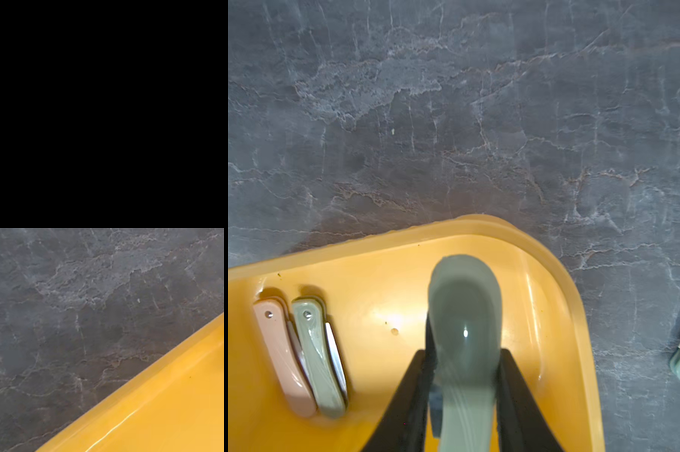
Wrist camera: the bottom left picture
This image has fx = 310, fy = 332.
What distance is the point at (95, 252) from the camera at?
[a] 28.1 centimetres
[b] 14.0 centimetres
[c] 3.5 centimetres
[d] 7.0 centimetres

a

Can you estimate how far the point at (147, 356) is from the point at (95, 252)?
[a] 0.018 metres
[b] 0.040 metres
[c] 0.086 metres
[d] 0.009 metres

c

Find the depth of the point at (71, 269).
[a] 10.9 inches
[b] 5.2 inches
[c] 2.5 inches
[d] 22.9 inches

a

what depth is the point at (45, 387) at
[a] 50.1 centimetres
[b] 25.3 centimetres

b

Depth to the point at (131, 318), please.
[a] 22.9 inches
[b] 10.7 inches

b

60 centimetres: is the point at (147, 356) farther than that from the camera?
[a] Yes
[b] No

b

